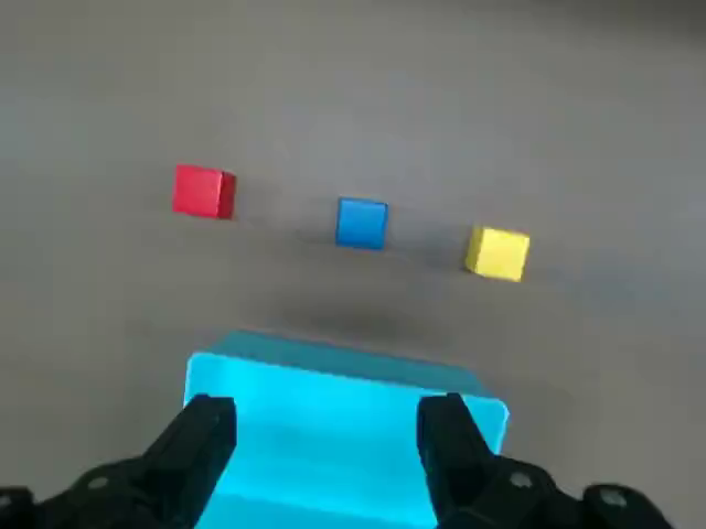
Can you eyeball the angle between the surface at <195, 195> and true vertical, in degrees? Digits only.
83

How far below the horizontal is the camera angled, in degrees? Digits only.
83

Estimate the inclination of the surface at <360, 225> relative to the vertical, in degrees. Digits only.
85

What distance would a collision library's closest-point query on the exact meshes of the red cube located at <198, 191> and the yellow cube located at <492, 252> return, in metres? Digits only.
0.262

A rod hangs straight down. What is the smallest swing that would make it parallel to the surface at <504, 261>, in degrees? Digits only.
87

